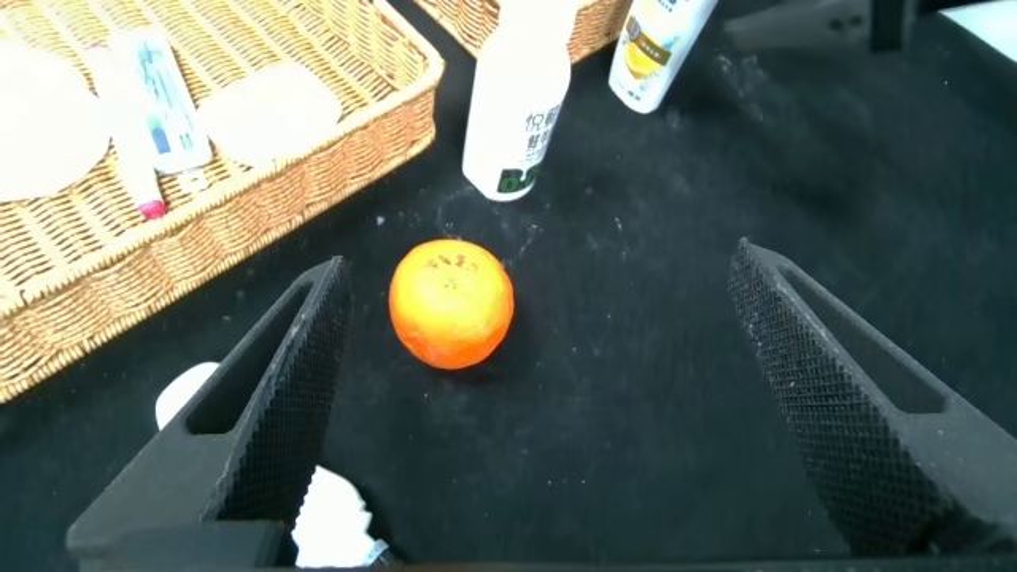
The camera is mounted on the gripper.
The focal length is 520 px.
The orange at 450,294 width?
6.8 cm
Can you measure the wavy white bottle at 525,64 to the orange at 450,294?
14.0 cm
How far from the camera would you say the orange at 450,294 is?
27.2 cm
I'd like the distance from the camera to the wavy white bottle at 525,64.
29.4 cm
